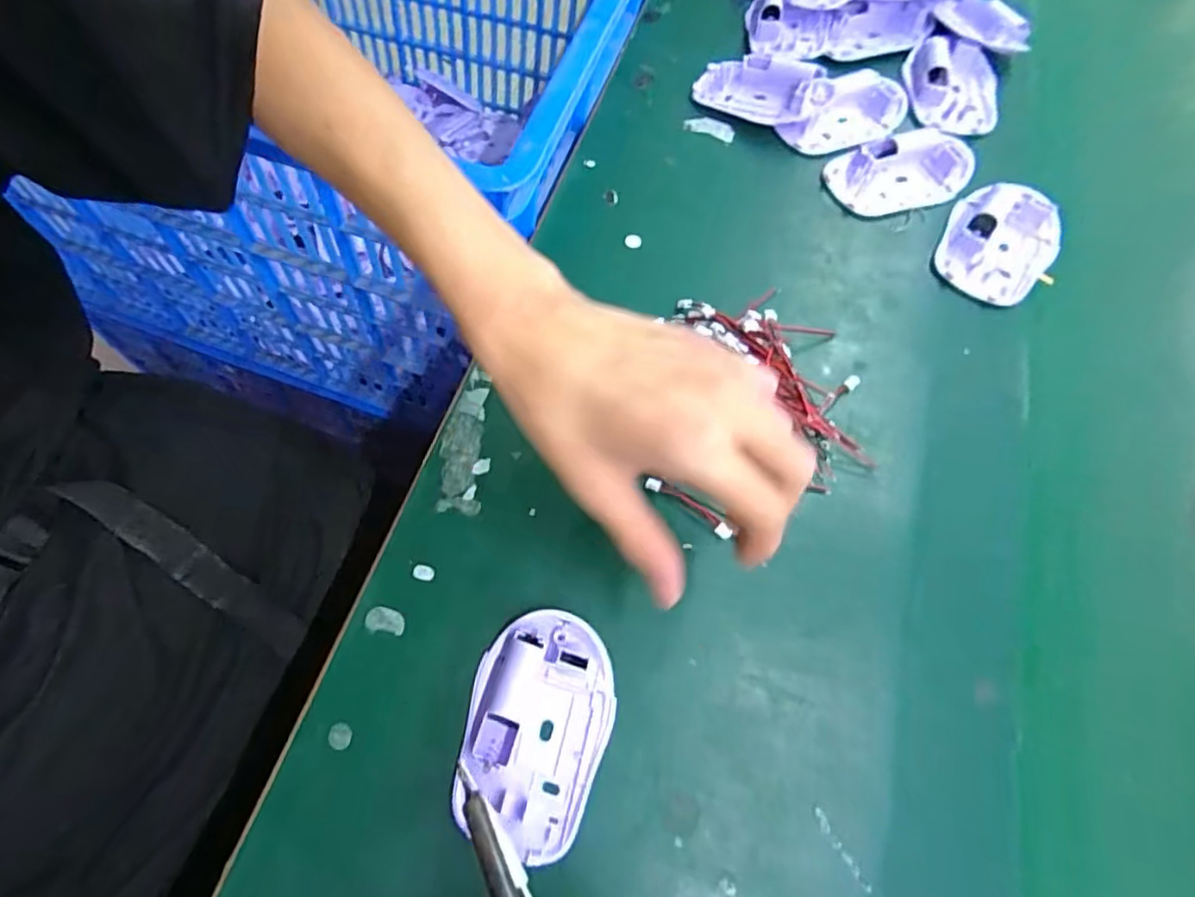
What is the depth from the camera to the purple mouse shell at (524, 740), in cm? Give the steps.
Edges: (576, 615), (502, 837)
True size across the view ≈ 10.4 cm
Size in pixels = sqrt((576 - 502)^2 + (837 - 615)^2) = 234 px
Focal length ≈ 630 px
Distance from the camera = focal length * true size / size in pixels = 630 * 10.4 / 234 = 28.0 cm
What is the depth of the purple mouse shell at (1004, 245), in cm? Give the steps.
Edges: (1025, 186), (975, 302)
True size across the view ≈ 8.0 cm
Size in pixels = sqrt((1025 - 975)^2 + (302 - 186)^2) = 126 px
Distance from the camera = focal length * true size / size in pixels = 630 * 8.0 / 126 = 40.0 cm
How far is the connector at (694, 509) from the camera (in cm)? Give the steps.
Edges: (645, 478), (734, 537)
True size across the view ≈ 5.6 cm
Size in pixels = sqrt((734 - 645)^2 + (537 - 478)^2) = 107 px
Distance from the camera = focal length * true size / size in pixels = 630 * 5.6 / 107 = 33.0 cm
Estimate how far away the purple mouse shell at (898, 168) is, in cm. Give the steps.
Edges: (826, 191), (975, 156)
True size across the view ≈ 10.4 cm
Size in pixels = sqrt((975 - 826)^2 + (191 - 156)^2) = 153 px
Distance from the camera = focal length * true size / size in pixels = 630 * 10.4 / 153 = 42.8 cm
